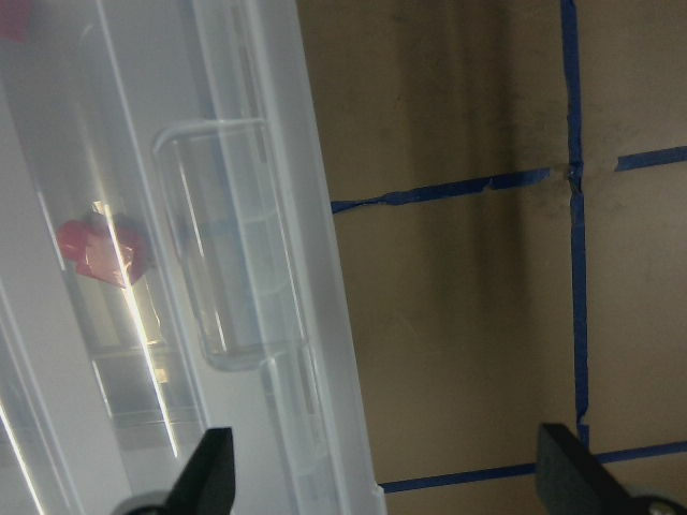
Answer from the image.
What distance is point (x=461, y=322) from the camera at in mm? Roughly 374 mm.
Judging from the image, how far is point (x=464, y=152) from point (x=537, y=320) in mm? Roughly 139 mm.
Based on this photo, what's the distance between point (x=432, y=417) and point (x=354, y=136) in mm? Roughly 228 mm.
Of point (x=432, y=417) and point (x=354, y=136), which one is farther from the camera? Point (x=432, y=417).
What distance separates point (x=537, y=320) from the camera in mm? Roughly 374 mm.
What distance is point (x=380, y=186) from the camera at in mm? Roughly 346 mm.
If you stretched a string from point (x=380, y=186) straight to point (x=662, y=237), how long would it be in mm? Roughly 208 mm.
